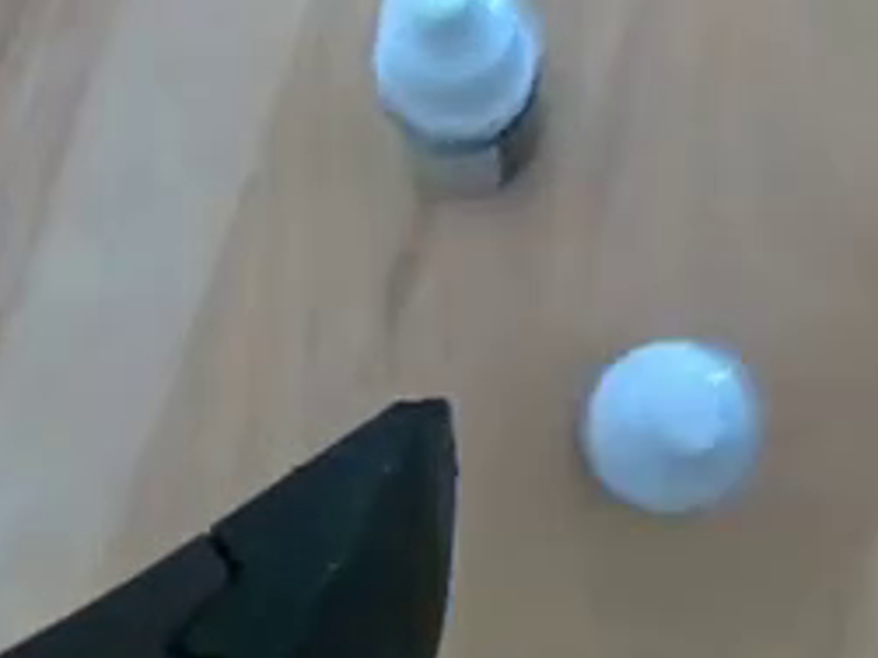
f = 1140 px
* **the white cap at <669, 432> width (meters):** 0.017
